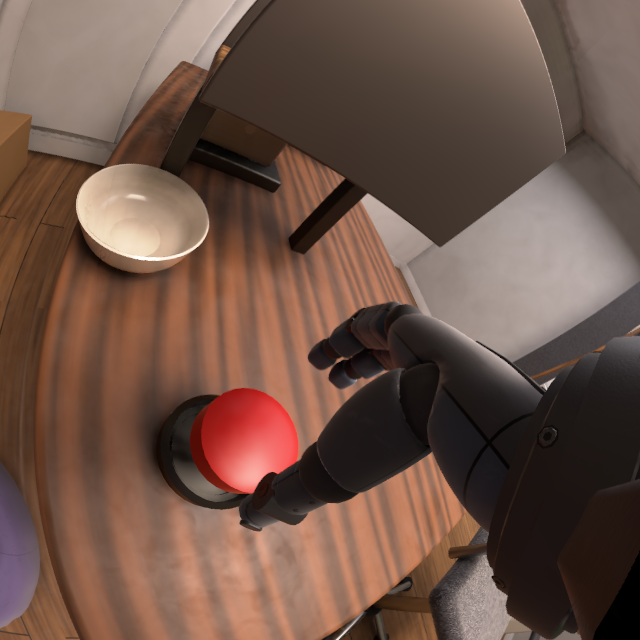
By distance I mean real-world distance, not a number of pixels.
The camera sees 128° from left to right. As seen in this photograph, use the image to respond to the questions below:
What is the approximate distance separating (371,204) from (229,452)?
2.290m

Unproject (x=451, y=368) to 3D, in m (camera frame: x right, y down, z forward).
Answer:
(0.032, 0.012, 0.064)

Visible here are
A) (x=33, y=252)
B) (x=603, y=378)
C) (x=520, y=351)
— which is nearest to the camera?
(x=603, y=378)

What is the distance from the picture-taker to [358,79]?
0.145 metres

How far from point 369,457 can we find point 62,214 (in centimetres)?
147.8

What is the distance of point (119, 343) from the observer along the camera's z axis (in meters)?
0.212

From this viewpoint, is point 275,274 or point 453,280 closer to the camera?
point 275,274

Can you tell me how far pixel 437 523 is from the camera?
14.00 inches

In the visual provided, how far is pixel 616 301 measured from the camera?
1.248 meters

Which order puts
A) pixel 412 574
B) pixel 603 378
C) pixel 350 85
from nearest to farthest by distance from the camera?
pixel 603 378 < pixel 350 85 < pixel 412 574

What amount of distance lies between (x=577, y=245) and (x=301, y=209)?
8.396ft

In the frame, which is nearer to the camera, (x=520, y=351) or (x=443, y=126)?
(x=443, y=126)

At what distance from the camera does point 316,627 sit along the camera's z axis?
0.546 ft

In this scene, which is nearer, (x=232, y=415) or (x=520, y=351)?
(x=232, y=415)

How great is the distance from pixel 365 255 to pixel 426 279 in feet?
7.972

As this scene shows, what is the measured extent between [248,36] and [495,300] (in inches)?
107.27

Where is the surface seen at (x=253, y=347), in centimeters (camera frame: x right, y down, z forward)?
(-7.5, 3.1, 31.6)

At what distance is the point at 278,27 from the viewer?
0.336ft

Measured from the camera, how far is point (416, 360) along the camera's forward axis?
80mm

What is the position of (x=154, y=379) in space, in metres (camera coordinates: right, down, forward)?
(-0.148, 0.053, 0.221)

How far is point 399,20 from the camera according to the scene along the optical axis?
4.11 inches

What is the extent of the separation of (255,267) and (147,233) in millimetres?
156

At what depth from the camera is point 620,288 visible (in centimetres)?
137.9
